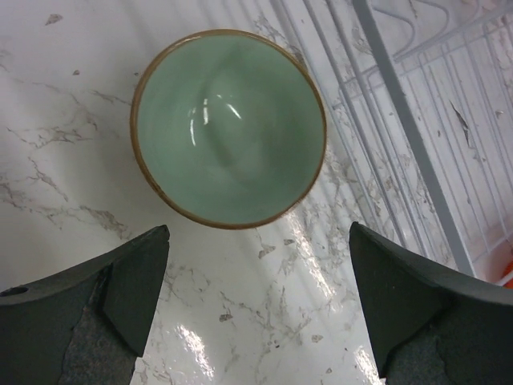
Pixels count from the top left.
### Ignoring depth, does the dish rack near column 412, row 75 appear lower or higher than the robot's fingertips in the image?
Higher

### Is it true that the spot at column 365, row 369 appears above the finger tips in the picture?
No

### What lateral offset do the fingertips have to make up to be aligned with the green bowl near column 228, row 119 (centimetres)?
2.4 centimetres left

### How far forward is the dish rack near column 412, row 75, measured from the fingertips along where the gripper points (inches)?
Approx. 7.9 inches

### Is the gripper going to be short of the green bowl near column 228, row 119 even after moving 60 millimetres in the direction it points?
Yes

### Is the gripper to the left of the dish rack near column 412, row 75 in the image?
Yes

